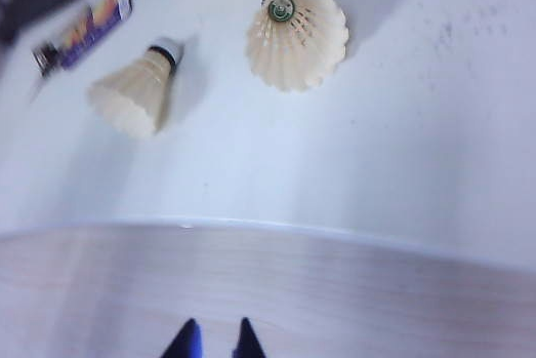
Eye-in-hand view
### from the fingertips, is the balls under 20 cm away
[A] No
[B] Yes
[A]

